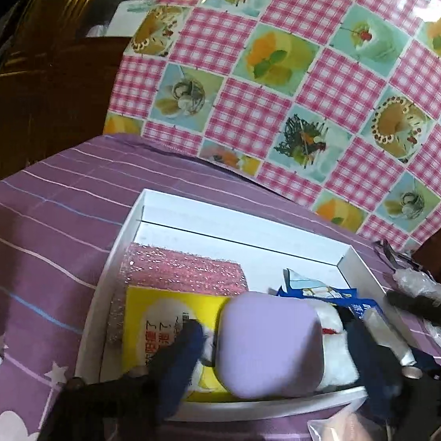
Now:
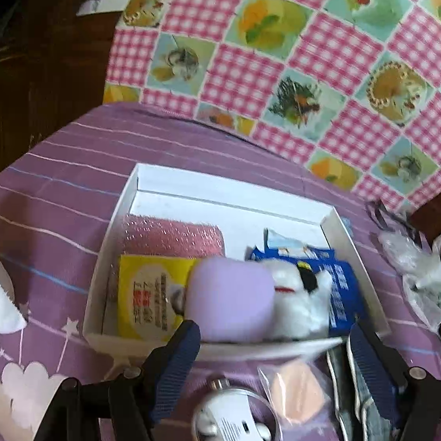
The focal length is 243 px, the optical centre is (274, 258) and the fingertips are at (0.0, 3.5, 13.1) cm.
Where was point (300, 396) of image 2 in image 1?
out of view
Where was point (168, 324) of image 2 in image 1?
[193, 378]
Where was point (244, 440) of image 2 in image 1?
out of view
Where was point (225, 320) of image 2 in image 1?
[265, 369]
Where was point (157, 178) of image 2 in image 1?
[165, 208]
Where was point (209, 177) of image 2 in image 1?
[222, 210]
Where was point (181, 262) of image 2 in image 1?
[204, 300]
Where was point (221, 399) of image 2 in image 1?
out of view
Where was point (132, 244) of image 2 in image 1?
[139, 276]
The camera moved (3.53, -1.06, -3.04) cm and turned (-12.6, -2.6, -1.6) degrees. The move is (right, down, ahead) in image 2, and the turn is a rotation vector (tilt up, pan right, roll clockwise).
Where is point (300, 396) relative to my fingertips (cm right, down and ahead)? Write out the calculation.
Same point in image 1: out of view, so can't triangulate
Depth ≈ 17.6 cm
Right of the camera ≈ 2.2 cm
Down from the camera ≈ 11.4 cm
Offset = (right, down, depth) - fingertips = (2.2, 11.4, 17.6) - (0.0, 3.5, 13.1) = (2.2, 7.9, 4.5) cm
Is that point where the fingertips would close? no
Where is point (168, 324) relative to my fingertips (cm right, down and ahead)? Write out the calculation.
Same point in image 1: (193, 378)
Lens distortion: too large to triangulate
Depth ≈ 15.4 cm
Right of the camera ≈ -7.4 cm
Down from the camera ≈ 4.6 cm
Offset = (right, down, depth) - fingertips = (-7.4, 4.6, 15.4) - (0.0, 3.5, 13.1) = (-7.4, 1.1, 2.3) cm
Is that point where the fingertips would close? no
